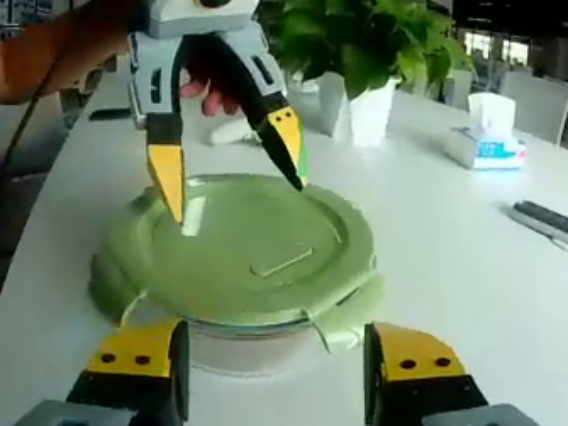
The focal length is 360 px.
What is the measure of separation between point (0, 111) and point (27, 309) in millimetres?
1275

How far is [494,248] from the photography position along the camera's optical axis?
1.151ft

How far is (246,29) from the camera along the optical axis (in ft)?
0.816

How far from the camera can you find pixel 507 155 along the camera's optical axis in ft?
1.846

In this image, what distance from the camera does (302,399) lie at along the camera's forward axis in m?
0.197

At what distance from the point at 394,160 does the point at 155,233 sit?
0.473 metres

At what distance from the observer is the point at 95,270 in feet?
0.612

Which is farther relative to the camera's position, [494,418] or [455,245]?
[455,245]

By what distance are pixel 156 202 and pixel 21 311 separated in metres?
0.148

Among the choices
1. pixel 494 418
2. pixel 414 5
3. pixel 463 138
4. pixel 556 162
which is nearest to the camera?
pixel 494 418

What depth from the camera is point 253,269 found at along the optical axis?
0.199 meters

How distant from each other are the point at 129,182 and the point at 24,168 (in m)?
1.090

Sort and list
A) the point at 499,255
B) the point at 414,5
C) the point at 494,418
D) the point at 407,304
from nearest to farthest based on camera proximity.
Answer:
the point at 494,418, the point at 407,304, the point at 499,255, the point at 414,5

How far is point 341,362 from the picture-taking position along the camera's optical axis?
8.84 inches

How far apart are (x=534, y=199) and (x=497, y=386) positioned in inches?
15.82

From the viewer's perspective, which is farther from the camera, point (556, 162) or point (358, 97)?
point (556, 162)

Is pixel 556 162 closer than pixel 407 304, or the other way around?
pixel 407 304

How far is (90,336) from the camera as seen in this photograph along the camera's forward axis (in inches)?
8.54

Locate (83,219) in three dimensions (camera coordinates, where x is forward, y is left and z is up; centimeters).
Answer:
(35.0, 21.8, -1.4)

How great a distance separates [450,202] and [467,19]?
20.413 ft

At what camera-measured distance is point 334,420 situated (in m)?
0.184

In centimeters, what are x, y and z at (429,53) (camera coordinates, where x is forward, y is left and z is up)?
(50.6, -24.0, 25.1)

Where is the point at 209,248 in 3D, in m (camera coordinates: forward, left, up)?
(0.213, 0.045, -0.022)
